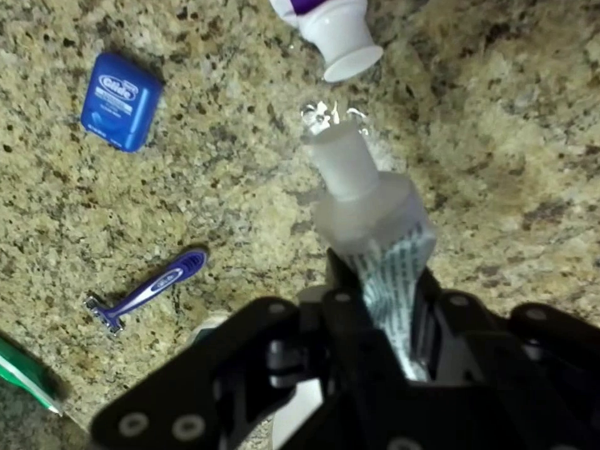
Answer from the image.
The surface at [309, 94] lies at roughly 26.2 centimetres from the camera.
Seen from the camera, the surface at [14, 144] lies at a depth of 32.4 centimetres.
The estimated distance from the surface at [14, 144] to the surface at [120, 430] is 31.3 centimetres.
Out of the surface at [285, 351] and the surface at [354, 119], closest to the camera is the surface at [285, 351].
The distance from the camera to the surface at [177, 251] minus the distance to the surface at [120, 430] comes out to 25.6 centimetres.
The surface at [260, 312] is at a depth of 11.7 centimetres.
As the crow flies, the surface at [260, 312] to the surface at [309, 94] is 17.5 centimetres.
